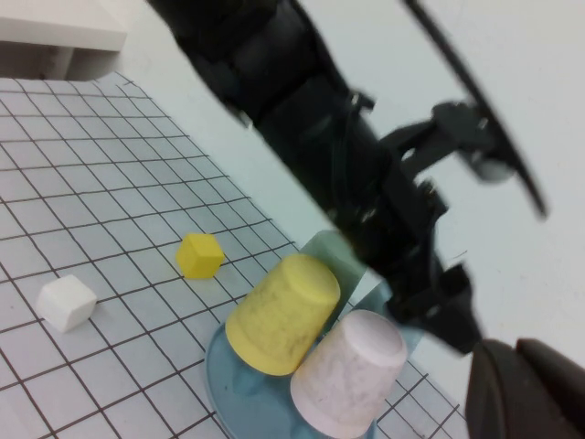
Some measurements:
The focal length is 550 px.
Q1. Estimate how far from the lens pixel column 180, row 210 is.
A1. Approx. 61.2 cm

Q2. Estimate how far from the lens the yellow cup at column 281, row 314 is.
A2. Approx. 38.4 cm

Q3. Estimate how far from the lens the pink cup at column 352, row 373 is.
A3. Approx. 36.1 cm

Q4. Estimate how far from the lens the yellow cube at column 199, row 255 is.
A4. Approx. 51.7 cm

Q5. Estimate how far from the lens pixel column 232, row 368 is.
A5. Approx. 46.6 cm

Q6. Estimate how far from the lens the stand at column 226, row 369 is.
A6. Approx. 46.3 cm

